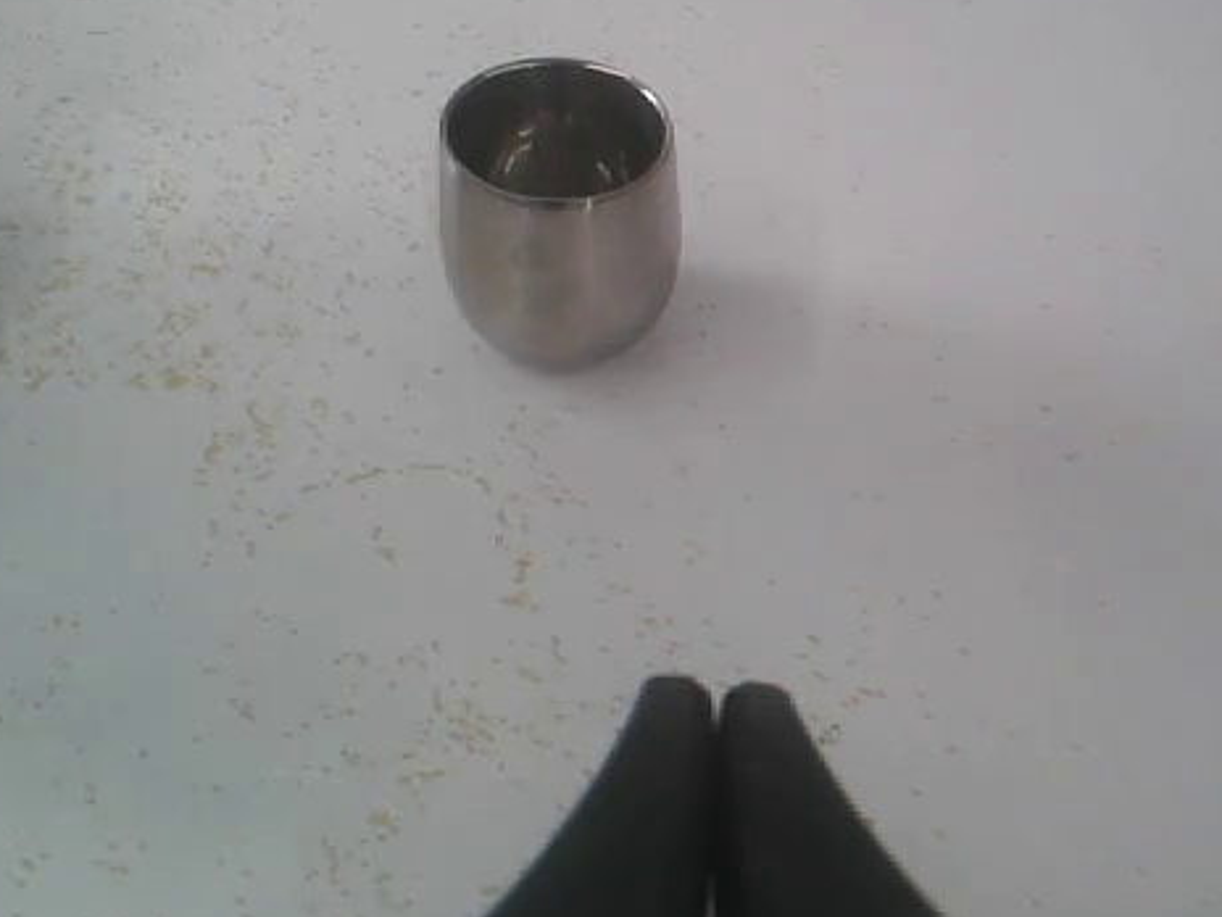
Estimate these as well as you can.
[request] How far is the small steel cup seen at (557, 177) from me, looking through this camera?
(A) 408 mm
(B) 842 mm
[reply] (A)
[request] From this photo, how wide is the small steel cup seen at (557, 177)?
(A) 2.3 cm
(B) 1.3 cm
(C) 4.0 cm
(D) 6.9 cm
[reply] (D)
